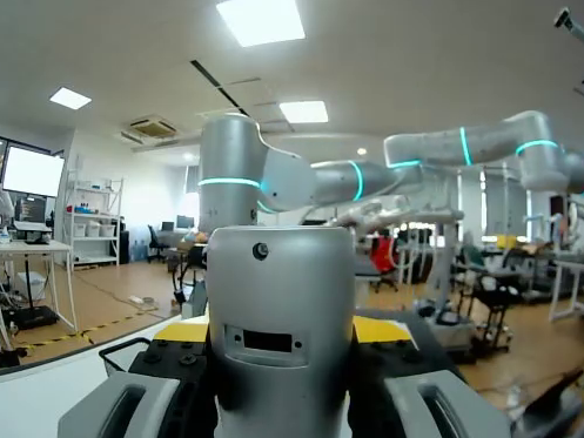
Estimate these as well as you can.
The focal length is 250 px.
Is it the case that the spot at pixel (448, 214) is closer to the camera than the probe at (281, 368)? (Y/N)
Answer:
N
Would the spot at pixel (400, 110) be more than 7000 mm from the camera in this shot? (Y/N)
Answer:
N
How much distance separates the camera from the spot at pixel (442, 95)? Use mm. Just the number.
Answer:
2329
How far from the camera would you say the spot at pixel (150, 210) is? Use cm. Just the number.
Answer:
530.2
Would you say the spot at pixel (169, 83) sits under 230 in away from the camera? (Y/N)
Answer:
Y
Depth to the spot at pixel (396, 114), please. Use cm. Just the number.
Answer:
304.4
